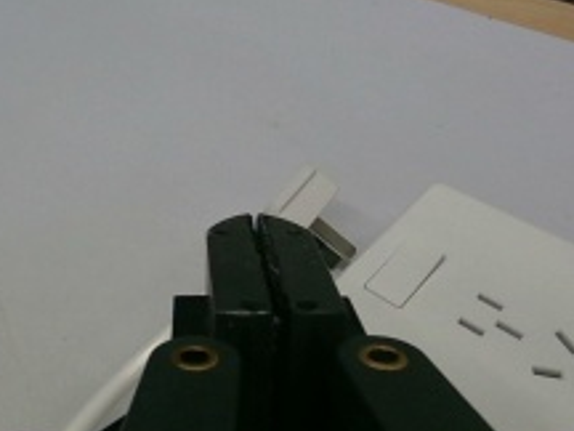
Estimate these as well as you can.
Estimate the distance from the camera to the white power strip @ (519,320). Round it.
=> Looks like 0.19 metres.
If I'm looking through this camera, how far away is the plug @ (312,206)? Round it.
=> It's roughly 0.21 metres from the lens.
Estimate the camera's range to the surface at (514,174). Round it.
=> Its depth is about 0.28 metres.
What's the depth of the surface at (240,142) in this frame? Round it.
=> 0.29 metres, roughly.
